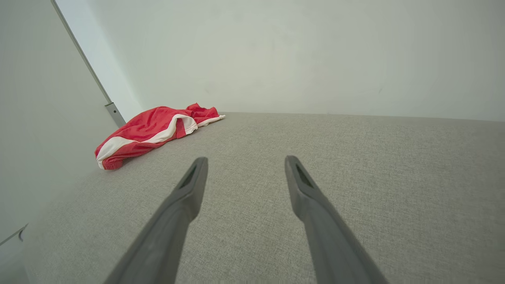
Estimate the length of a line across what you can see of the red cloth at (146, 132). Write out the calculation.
True size: about 26.3 cm
Endpoints: (95, 156), (200, 107)
Apparent size = sqrt((200 - 95)^2 + (156 - 107)^2) = 116 px
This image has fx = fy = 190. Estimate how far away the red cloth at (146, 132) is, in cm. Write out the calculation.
Depth = focal length * true size / apparent size = 190 * 26.3 / 116 = 43.1 cm
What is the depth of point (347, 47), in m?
0.45
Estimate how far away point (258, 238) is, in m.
0.19
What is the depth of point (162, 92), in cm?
92.8
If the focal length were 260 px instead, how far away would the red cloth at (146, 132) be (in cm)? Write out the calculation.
Depth = focal length * true size / apparent size = 260 * 26.3 / 116 = 58.9 cm
